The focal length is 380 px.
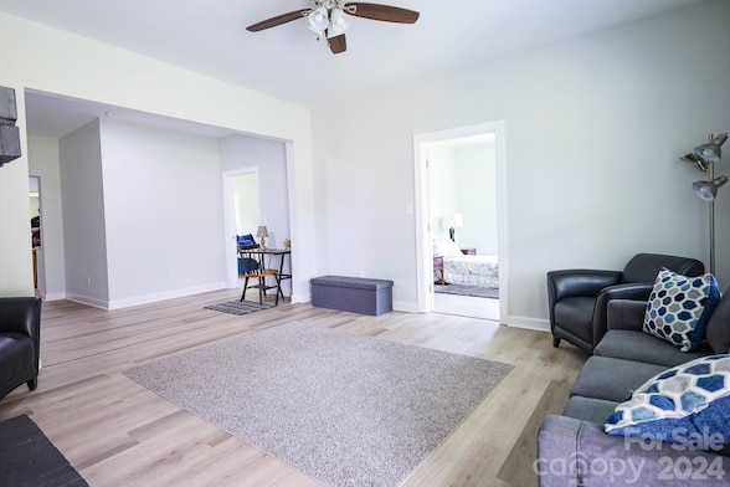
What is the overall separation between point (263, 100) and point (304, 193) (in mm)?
1405

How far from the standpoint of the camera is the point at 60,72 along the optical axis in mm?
3058

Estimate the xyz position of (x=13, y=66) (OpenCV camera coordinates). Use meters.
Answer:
(-2.72, -1.37, 2.81)

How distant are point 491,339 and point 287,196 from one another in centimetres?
378

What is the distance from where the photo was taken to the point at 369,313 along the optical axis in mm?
4750

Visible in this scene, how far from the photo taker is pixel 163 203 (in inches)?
242

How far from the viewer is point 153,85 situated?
370 cm

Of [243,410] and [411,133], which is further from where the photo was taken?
[411,133]

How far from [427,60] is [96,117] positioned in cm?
466

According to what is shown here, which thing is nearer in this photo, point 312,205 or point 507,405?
point 507,405

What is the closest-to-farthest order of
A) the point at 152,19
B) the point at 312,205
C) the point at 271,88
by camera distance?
the point at 152,19 → the point at 271,88 → the point at 312,205

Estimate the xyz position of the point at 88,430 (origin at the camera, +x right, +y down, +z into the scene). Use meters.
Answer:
(-1.61, 1.09, 2.18)

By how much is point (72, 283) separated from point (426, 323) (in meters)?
5.97

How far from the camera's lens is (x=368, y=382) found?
9.06 ft

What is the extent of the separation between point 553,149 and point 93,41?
14.4 feet

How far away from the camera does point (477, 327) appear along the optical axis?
411 cm

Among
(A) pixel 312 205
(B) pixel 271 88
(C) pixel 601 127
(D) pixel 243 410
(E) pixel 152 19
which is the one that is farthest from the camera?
(A) pixel 312 205

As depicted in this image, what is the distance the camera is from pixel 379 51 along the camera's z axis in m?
3.68

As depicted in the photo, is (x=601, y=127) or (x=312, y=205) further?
(x=312, y=205)

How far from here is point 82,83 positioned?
125 inches

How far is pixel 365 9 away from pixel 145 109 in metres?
2.43

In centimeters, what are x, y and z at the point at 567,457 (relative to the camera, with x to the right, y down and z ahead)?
(54, 57, 104)

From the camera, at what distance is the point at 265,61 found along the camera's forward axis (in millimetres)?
3816
